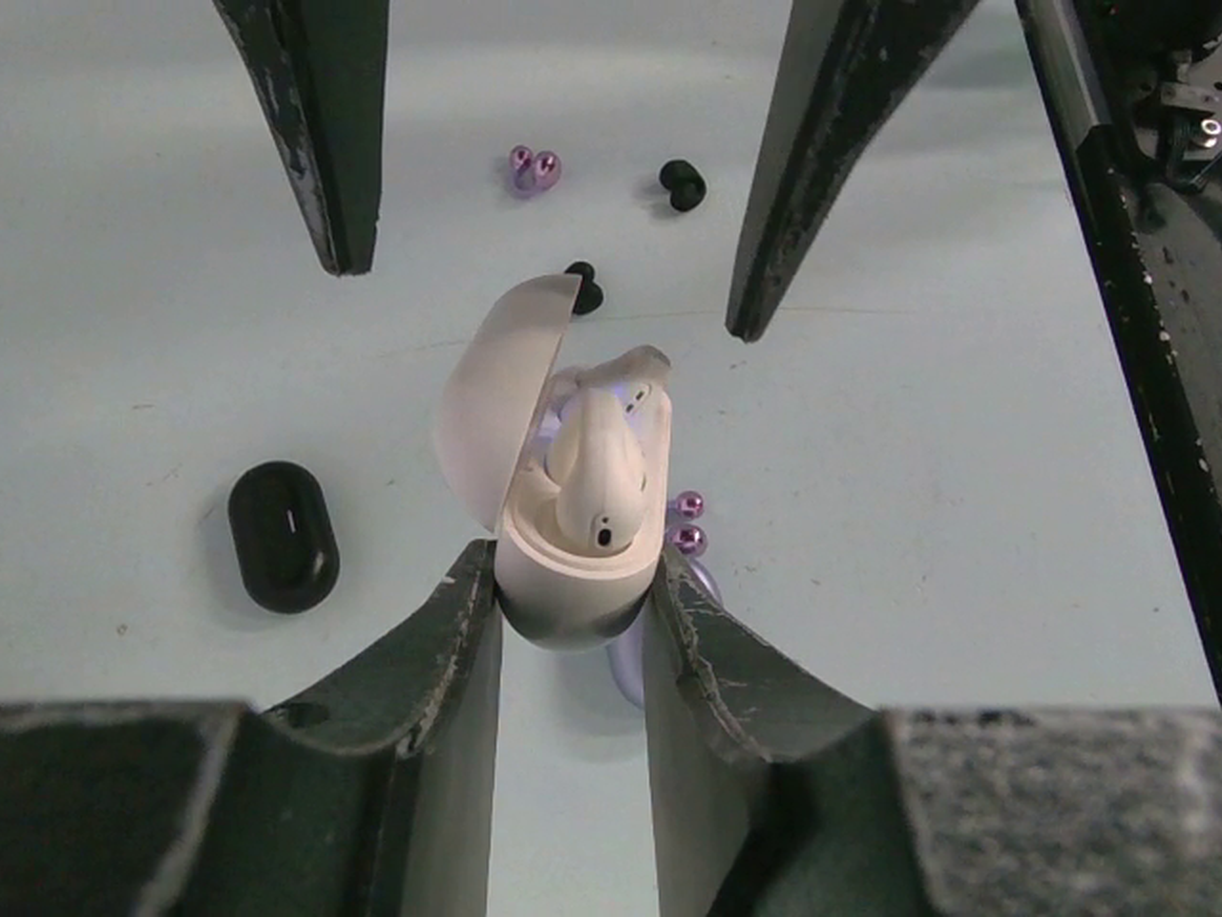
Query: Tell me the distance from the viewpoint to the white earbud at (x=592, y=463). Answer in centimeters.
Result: It's 11.8cm away.
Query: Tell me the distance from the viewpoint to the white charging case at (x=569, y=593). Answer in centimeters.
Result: It's 11.5cm away.
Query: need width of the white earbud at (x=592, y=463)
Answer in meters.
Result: Roughly 0.014m.
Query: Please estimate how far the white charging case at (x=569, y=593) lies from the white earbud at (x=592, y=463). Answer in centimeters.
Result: Just about 1.9cm.
